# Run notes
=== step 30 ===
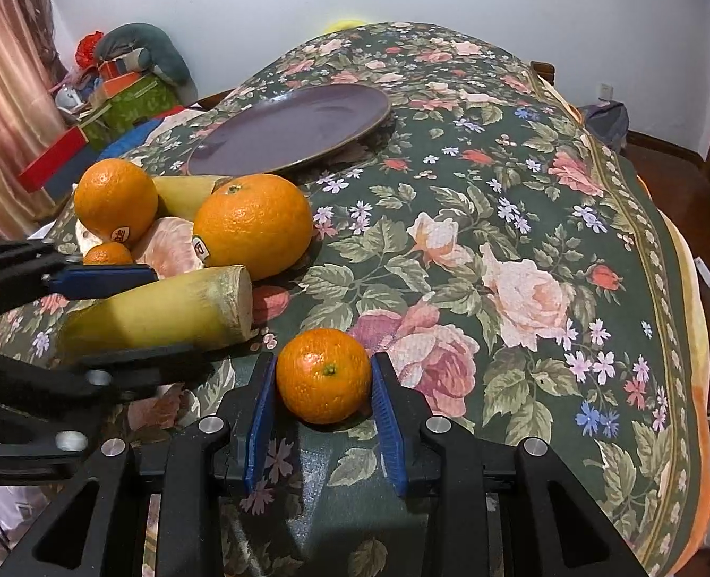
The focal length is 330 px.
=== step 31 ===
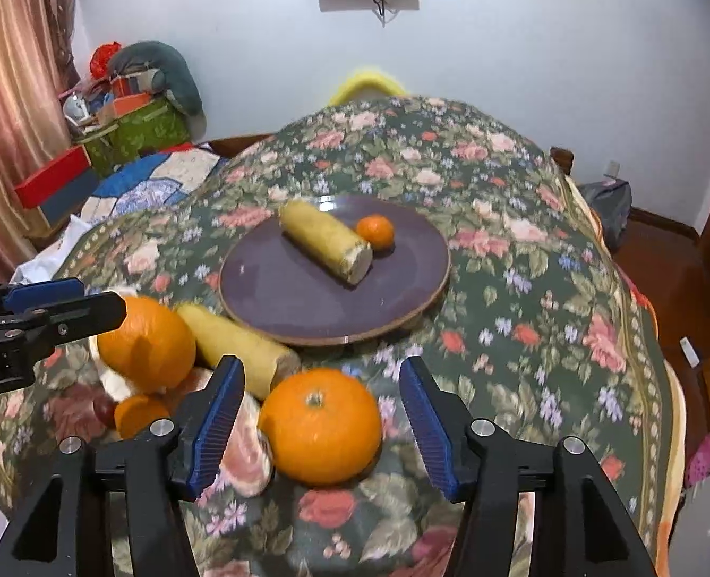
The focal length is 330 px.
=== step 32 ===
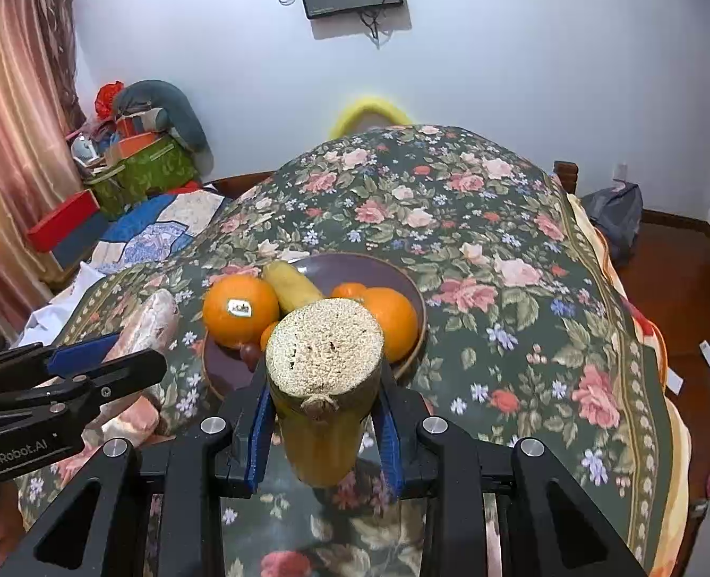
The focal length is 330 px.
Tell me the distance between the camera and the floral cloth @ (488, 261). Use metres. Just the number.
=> 0.338
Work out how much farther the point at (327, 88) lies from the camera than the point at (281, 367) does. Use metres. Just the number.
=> 1.168
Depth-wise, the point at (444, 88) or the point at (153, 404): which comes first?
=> point at (153, 404)
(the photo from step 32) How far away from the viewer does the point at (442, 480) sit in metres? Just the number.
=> 0.061
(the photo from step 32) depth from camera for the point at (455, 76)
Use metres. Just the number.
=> 1.111
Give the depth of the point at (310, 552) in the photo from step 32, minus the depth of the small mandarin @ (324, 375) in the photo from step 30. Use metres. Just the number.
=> 0.042
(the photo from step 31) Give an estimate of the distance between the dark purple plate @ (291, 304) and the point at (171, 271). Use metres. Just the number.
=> 0.135
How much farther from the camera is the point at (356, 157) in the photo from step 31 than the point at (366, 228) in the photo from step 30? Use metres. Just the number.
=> 0.290
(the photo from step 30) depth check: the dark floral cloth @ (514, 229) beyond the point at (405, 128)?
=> No
